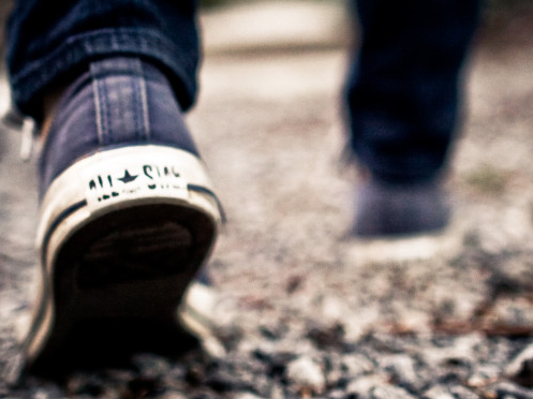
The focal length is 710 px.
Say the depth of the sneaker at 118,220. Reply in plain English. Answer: The camera is 12.2 inches from the sneaker at 118,220.
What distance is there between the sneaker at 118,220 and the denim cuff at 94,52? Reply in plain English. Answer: It comes to 3.1 inches.
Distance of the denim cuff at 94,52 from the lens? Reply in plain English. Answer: Looks like 12.8 inches.
